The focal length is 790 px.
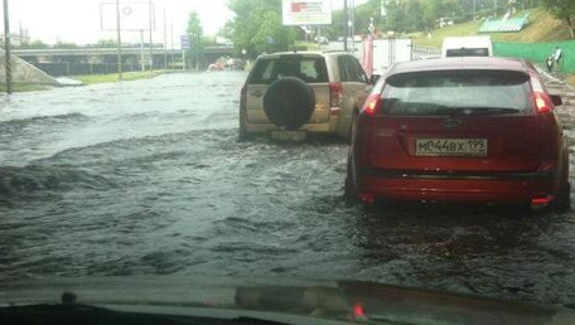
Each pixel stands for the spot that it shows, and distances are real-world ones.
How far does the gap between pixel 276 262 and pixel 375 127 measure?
6.04ft

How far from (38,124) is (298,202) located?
44.7ft

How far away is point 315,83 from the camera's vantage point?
1357 cm

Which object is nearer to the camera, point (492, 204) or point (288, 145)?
point (492, 204)

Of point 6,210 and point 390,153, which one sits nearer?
point 390,153

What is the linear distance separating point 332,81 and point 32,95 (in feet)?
91.5

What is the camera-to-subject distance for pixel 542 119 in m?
6.83

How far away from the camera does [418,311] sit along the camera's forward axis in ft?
7.32

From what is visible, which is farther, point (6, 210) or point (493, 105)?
point (6, 210)

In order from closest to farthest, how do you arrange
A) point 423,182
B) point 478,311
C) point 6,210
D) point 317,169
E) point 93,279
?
point 478,311
point 93,279
point 423,182
point 6,210
point 317,169

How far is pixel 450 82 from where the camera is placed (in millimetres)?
7163

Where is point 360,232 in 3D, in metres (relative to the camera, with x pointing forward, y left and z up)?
(6.89, -0.63, -0.61)

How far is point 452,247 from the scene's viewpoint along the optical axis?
6.31m

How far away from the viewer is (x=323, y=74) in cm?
1360

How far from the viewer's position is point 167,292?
235cm

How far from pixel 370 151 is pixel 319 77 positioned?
664cm

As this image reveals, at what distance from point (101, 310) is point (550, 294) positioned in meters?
3.80

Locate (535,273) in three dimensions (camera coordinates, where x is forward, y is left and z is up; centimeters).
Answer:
(548, -170, -77)

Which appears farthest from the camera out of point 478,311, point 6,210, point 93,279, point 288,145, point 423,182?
point 288,145

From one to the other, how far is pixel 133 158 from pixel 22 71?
4225 centimetres

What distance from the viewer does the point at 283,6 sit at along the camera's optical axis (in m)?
60.2

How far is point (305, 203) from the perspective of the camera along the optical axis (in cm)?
840

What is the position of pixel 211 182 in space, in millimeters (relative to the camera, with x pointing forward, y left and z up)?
(10120, 979, -251)
